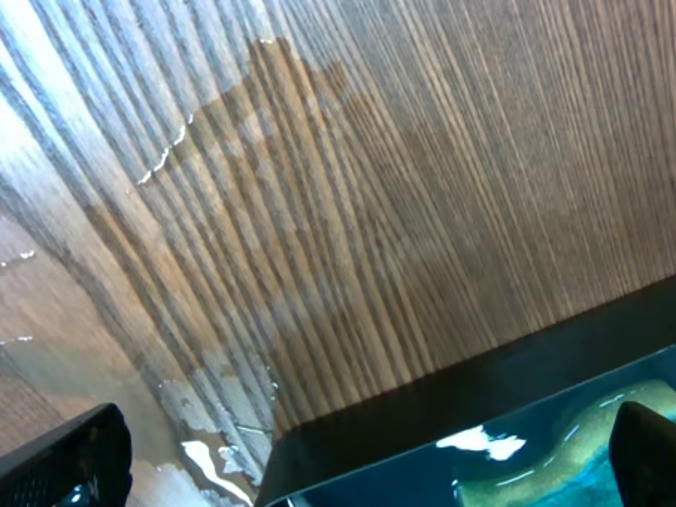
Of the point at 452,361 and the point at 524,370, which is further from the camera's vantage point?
the point at 452,361

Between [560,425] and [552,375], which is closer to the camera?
[552,375]

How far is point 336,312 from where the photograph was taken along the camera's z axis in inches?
7.68

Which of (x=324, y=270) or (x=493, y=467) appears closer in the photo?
(x=324, y=270)

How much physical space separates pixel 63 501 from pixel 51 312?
0.402ft

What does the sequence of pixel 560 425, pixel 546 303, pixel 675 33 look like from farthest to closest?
pixel 560 425 → pixel 546 303 → pixel 675 33

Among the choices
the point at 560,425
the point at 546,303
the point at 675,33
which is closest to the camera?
the point at 675,33

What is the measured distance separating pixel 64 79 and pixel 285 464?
0.515 ft

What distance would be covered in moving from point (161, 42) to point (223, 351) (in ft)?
0.376

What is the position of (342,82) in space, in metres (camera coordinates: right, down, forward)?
(0.002, -0.057, 0.163)

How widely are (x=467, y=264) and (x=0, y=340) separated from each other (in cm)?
18.2

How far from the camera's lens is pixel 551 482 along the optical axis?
0.217m

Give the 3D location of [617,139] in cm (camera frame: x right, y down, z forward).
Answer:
(10.6, -4.3, 17.6)

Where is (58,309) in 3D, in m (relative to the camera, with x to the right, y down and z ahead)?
(-0.104, 0.021, 0.188)

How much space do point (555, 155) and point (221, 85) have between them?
0.400ft

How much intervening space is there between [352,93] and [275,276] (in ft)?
0.241

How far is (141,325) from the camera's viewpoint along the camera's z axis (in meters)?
0.192

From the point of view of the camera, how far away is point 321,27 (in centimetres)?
15.7

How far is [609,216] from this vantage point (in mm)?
187

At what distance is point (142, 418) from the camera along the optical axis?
8.20 inches

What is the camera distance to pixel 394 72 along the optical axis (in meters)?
0.163

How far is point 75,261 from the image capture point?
0.594 ft

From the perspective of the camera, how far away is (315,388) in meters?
0.208
